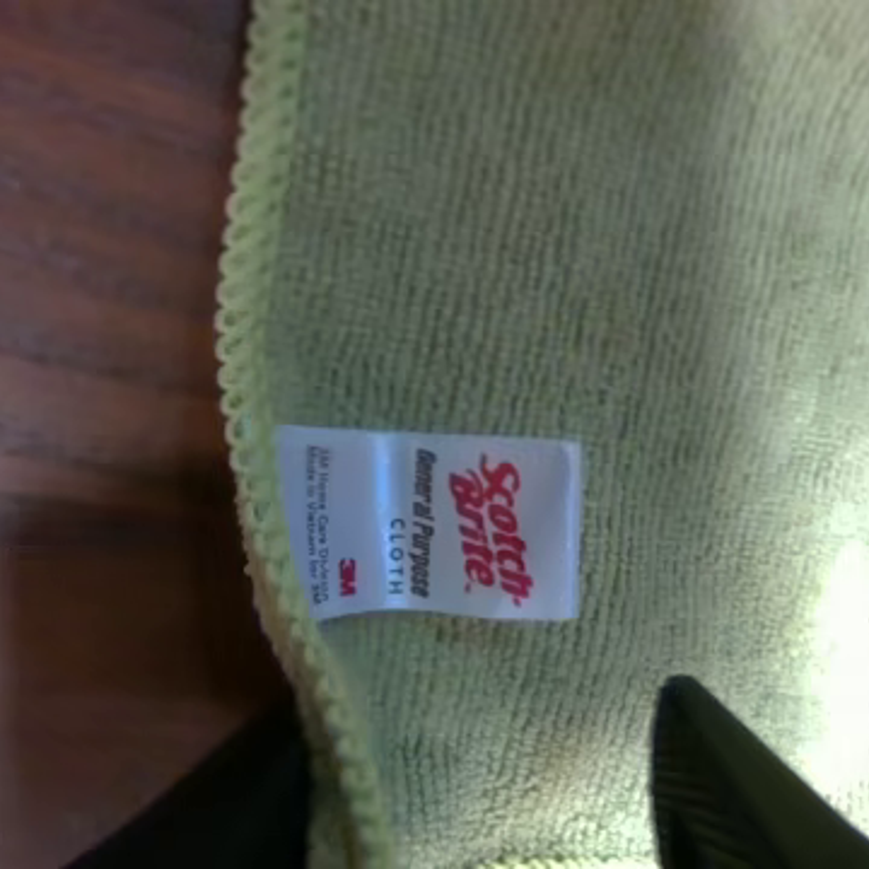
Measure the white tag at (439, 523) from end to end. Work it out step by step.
True size ≈ 3.6 cm
Edges: (288, 523), (578, 523)
Apparent size = 578 − 288 = 290 px
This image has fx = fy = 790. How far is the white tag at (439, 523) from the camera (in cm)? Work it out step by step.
Distance from the camera = focal length × true size / apparent size = 790 × 3.6 / 290 = 9.8 cm
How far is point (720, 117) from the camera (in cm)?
10.1
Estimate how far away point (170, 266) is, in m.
0.08
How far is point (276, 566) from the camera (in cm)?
8.3
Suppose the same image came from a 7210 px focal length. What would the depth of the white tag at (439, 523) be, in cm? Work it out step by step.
Distance from the camera = focal length × true size / apparent size = 7210 × 3.6 / 290 = 89.5 cm
